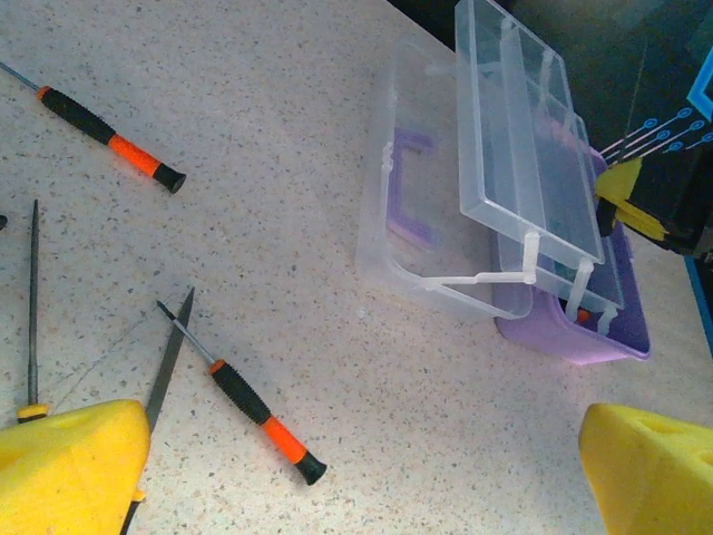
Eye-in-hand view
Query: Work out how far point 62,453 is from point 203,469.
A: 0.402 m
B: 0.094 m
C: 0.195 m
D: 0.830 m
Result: C
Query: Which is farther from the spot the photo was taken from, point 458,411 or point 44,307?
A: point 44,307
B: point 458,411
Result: B
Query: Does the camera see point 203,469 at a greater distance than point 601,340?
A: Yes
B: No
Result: B
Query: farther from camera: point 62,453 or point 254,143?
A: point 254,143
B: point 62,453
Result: A
